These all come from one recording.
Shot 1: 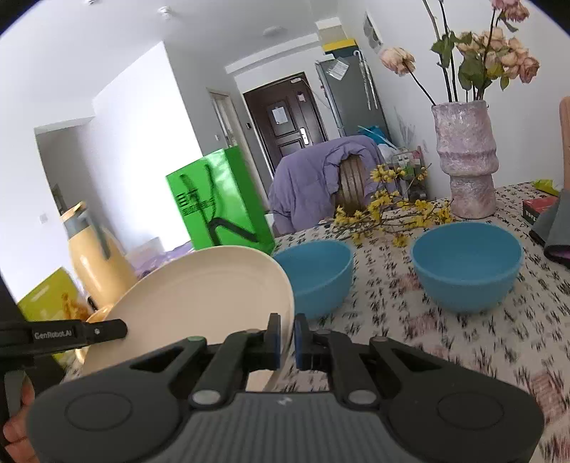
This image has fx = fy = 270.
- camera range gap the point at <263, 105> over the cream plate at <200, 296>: 158.1 in
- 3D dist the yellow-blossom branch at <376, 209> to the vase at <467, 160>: 8.4 in
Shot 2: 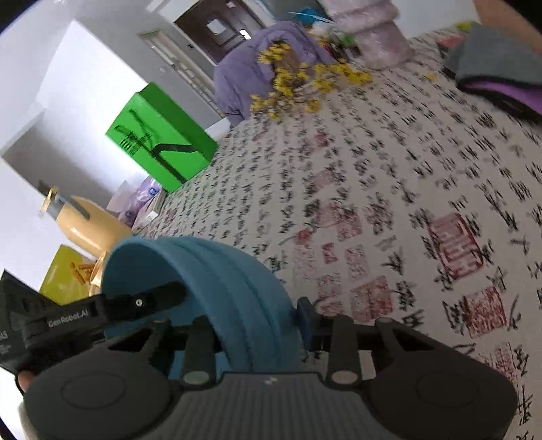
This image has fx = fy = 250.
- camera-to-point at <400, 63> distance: 13.6 in
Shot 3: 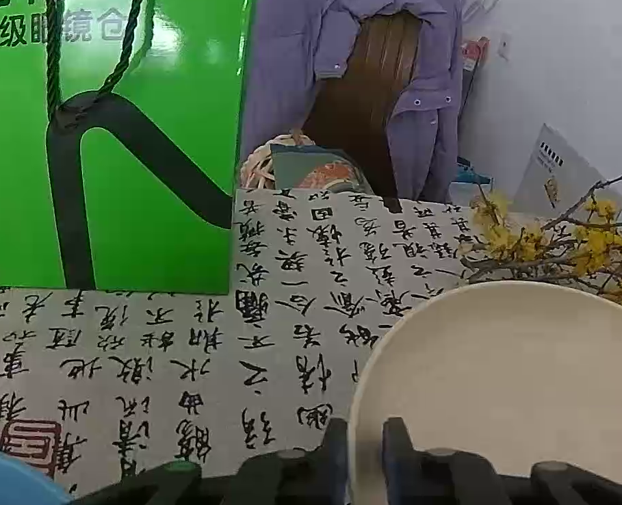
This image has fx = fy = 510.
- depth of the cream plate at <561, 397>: 7.8 in
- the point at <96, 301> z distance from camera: 12.1 in
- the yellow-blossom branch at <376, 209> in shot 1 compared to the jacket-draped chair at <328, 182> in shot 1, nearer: the yellow-blossom branch
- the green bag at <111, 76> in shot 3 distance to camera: 8.8 in
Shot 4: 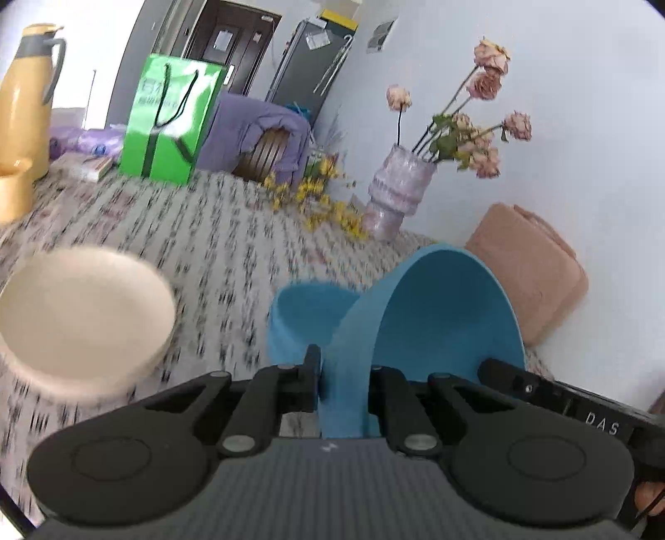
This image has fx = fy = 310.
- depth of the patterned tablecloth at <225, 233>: 20.3 in
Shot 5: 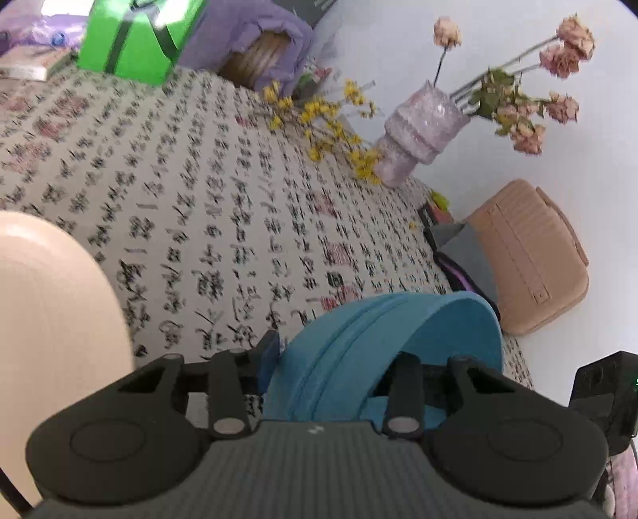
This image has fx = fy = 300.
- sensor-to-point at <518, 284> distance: 20.1 in
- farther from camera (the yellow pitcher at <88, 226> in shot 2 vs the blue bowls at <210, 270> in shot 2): the yellow pitcher
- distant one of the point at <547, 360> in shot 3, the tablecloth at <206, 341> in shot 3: the tablecloth at <206, 341> in shot 3
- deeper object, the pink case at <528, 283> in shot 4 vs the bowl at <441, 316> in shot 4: the pink case
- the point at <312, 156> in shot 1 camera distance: 44.6 in
